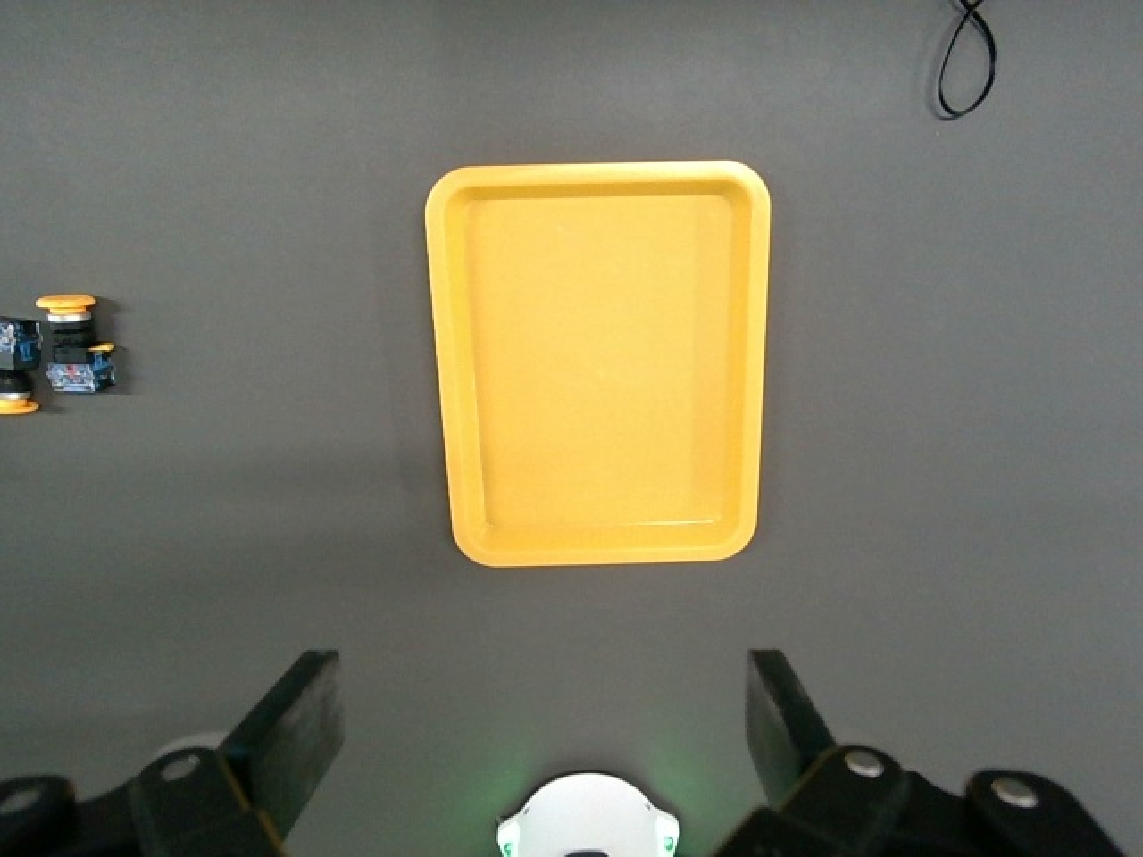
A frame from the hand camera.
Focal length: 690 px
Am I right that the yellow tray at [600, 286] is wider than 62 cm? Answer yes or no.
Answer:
no
